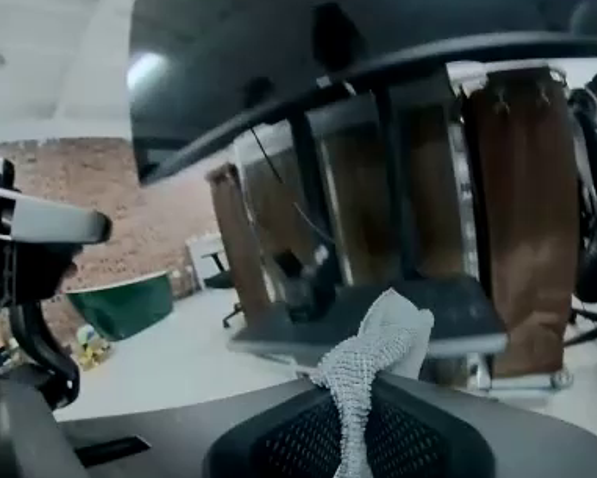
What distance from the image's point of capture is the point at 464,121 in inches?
16.82

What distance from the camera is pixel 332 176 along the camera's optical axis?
665mm

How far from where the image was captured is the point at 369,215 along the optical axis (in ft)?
2.08

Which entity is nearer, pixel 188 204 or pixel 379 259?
pixel 379 259

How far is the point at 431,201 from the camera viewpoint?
509mm

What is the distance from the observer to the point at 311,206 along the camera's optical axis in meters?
0.57

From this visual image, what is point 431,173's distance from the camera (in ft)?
1.62

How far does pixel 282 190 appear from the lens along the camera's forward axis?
857mm

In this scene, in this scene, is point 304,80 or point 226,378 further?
point 226,378

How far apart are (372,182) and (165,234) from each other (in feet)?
13.77

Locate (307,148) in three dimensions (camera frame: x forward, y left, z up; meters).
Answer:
(0.554, -0.017, 0.219)

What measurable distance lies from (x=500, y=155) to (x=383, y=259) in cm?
41.3

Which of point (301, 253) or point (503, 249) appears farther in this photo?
point (301, 253)

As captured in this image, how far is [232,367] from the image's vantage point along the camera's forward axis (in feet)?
5.35

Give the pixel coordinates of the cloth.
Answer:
(364, 361)

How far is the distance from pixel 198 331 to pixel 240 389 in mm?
1358

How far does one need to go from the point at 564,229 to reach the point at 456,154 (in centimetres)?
33.0

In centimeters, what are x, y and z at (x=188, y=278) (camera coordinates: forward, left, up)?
(426.5, 200.9, -69.0)

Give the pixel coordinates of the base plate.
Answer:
(384,314)
